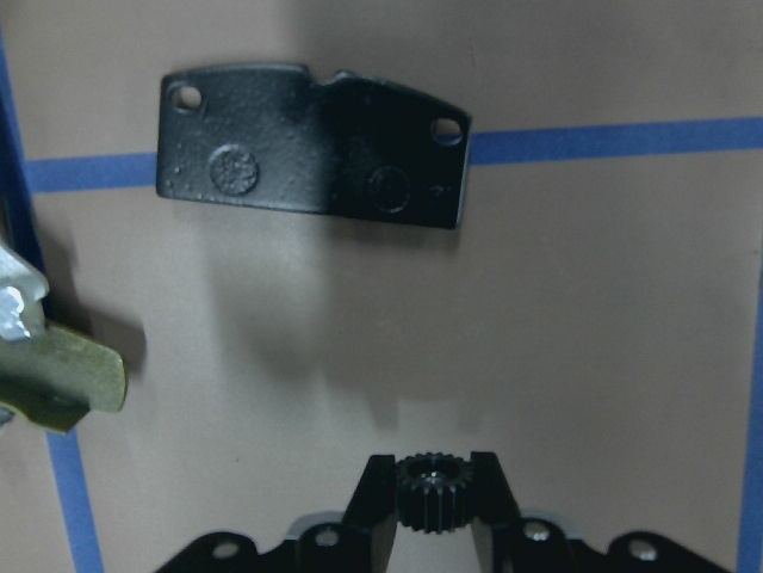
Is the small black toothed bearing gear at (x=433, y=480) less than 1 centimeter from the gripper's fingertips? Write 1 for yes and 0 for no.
0
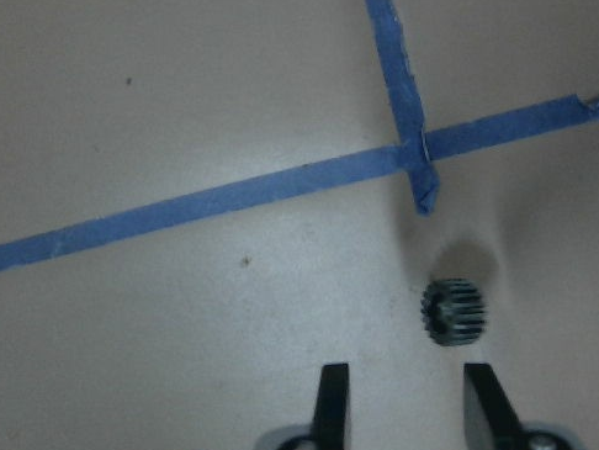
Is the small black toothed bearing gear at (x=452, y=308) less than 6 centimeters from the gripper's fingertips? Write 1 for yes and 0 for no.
1
